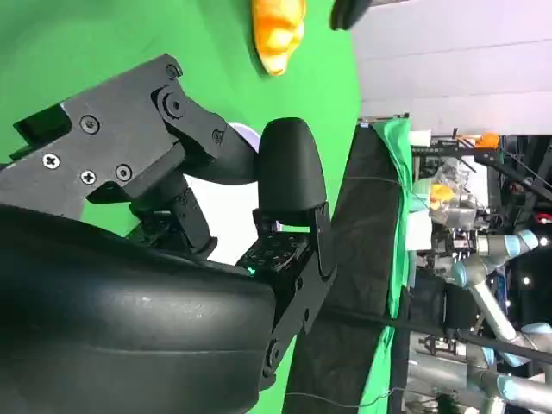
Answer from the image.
Need depth of the spot at pixel 98,76 from the camera.
[A] 9 inches
[B] 14 inches
[A] 9 inches
